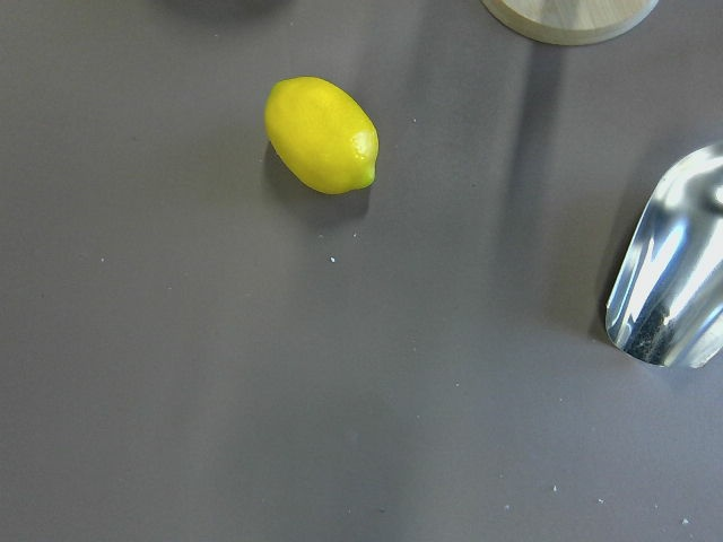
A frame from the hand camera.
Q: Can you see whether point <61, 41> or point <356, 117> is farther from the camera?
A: point <61, 41>
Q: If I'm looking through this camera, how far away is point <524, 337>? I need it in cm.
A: 35.2
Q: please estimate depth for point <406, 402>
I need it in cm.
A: 34.8
